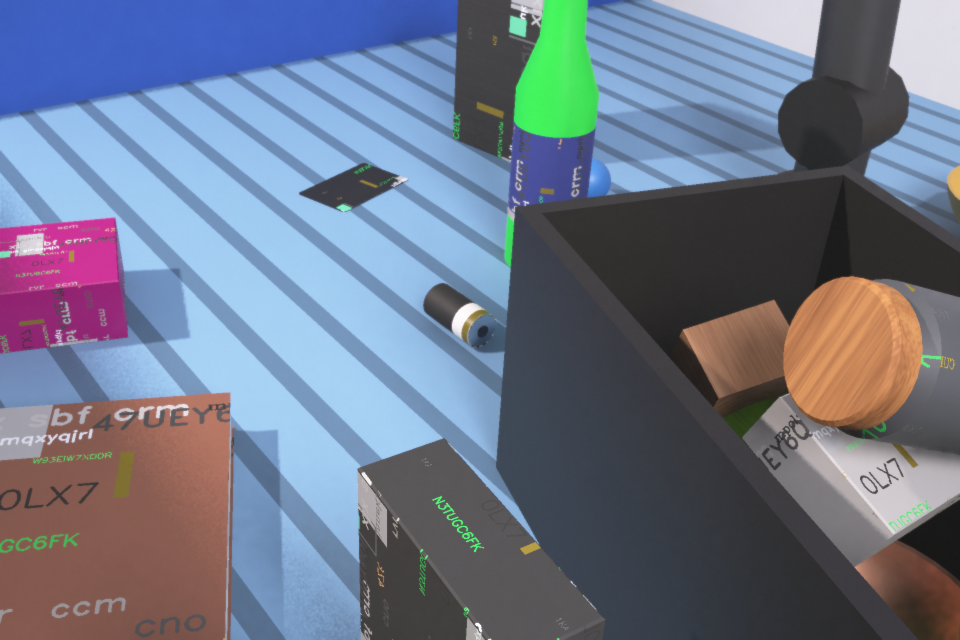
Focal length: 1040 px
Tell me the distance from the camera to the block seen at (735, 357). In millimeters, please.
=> 473 millimeters
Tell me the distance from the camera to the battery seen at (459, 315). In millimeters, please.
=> 704 millimeters
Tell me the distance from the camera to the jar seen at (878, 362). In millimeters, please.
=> 375 millimeters
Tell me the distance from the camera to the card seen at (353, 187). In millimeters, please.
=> 910 millimeters
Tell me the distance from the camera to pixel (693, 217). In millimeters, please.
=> 546 millimeters
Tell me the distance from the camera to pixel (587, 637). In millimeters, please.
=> 309 millimeters
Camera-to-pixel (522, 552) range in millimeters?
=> 330 millimeters
